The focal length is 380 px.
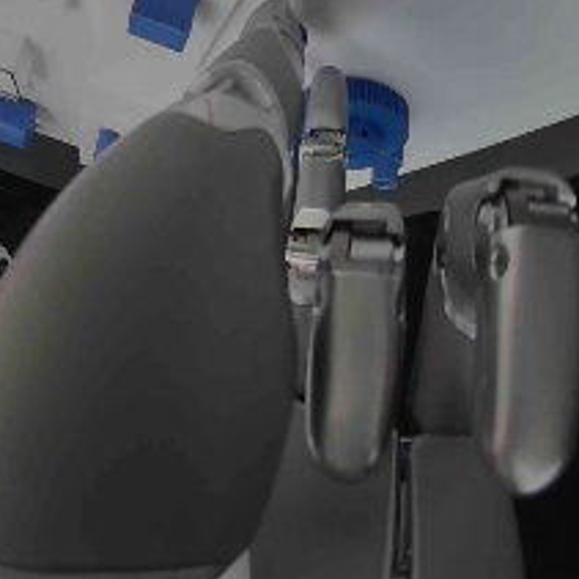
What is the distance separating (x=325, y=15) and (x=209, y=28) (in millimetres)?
45

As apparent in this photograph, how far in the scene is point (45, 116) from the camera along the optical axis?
0.252 m

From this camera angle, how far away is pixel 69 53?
0.523 ft

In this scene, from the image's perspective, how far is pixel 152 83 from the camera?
177 millimetres

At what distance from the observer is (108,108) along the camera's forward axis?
19.8cm

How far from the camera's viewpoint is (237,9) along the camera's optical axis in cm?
12.1

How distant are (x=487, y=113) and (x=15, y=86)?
263 mm

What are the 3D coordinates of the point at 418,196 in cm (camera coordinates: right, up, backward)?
(11.0, 5.7, -30.0)

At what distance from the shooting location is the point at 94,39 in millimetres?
146

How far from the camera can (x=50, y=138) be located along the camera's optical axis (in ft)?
1.044

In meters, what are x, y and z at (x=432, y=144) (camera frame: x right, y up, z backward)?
(0.086, 0.063, -0.204)

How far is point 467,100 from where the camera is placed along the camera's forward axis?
0.160 m

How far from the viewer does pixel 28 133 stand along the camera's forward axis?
23.4cm

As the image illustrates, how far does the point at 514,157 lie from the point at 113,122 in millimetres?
257

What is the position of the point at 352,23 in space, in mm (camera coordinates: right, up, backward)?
(28, 78, -124)
